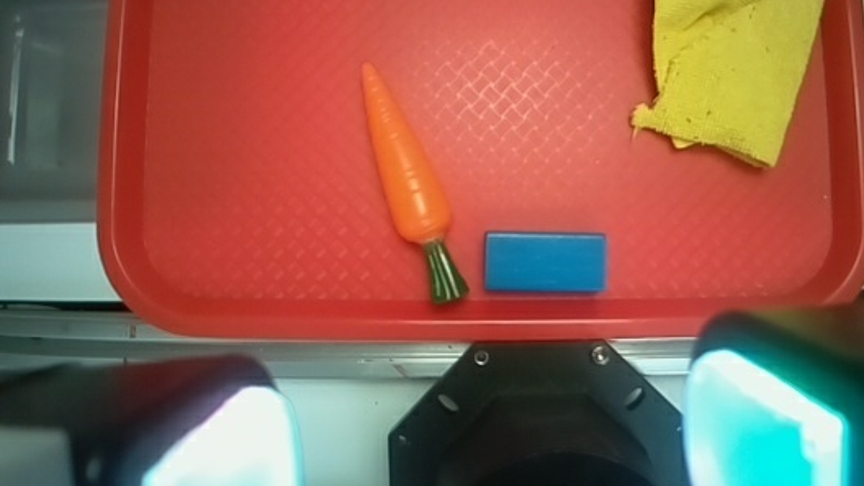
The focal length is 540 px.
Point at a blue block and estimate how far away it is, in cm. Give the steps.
Position in the image: (547, 262)
Edge pixels: (485, 263), (606, 263)
Size in the image = 606 − 485 = 121 px
Real size ≈ 6.1 cm
Distance from the camera = focal length × real size / size in the image = 540 × 6.1 / 121 = 27.2 cm
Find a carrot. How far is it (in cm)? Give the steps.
Position in the image: (403, 172)
Edge pixels: (371, 66), (450, 302)
Size in the image = √((450 − 371)² + (302 − 66)²) = 249 px
Real size ≈ 13.0 cm
Distance from the camera = focal length × real size / size in the image = 540 × 13.0 / 249 = 28.2 cm
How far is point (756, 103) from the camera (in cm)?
27.4
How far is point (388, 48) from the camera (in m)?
0.287
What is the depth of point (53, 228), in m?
0.281
